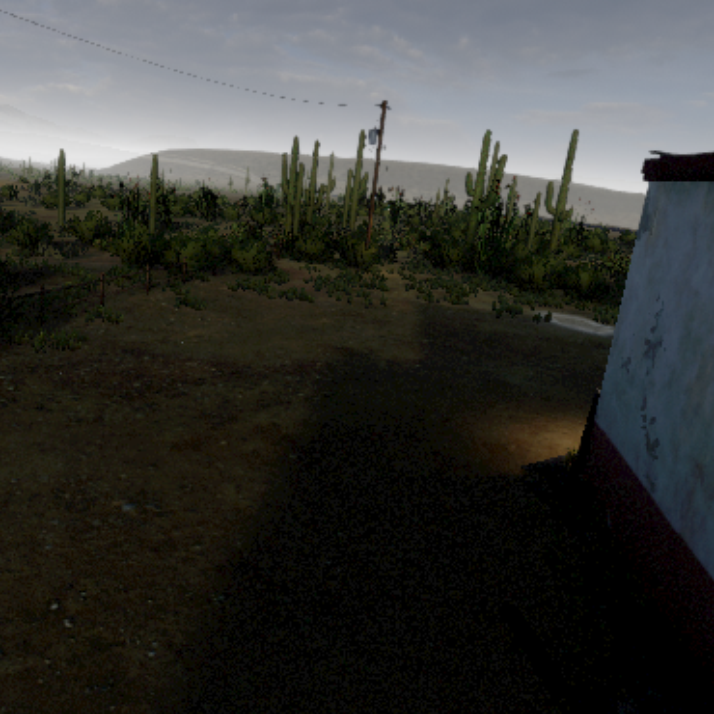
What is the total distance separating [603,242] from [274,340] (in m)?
52.2

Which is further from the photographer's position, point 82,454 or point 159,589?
point 82,454

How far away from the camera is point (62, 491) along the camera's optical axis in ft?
22.1

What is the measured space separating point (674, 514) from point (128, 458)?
6.07m

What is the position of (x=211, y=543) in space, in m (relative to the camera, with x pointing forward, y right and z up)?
(6.31, -1.53, -1.91)

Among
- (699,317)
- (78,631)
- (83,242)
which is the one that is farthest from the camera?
(83,242)

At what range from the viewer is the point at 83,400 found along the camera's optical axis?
31.7 feet

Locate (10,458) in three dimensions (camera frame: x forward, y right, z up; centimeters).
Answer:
(737, -441, -129)

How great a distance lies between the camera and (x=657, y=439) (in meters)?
6.96

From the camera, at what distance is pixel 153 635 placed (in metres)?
4.96

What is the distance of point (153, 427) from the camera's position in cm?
886

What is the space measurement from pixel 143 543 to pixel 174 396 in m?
4.48

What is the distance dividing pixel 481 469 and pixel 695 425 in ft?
10.9

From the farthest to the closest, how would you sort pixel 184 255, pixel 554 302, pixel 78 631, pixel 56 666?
pixel 554 302 > pixel 184 255 > pixel 78 631 > pixel 56 666

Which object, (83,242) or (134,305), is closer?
(134,305)

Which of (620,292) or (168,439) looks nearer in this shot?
(168,439)

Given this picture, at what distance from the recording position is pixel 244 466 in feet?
26.3

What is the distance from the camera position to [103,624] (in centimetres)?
501

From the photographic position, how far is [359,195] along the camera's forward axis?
58902 millimetres

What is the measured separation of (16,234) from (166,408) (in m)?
23.3

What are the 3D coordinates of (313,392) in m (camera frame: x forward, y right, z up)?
(11.03, -0.83, -0.62)

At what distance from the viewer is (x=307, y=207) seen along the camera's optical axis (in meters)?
43.0

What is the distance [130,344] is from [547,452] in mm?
8886
